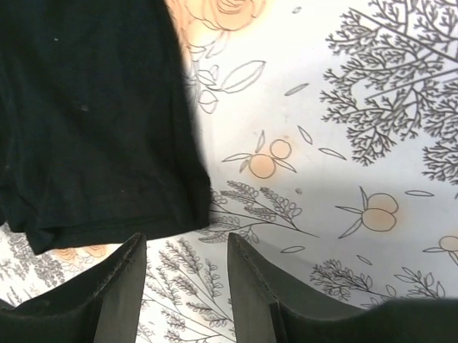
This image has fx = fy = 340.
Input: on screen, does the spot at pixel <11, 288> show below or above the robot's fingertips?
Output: In the photo, the spot at pixel <11, 288> is below the robot's fingertips.
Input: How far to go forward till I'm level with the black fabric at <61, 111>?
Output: About 82 mm along the axis.
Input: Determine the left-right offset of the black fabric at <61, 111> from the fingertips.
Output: Close to 73 mm to the left.
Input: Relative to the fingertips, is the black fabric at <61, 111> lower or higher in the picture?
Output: The black fabric at <61, 111> is higher in the picture.
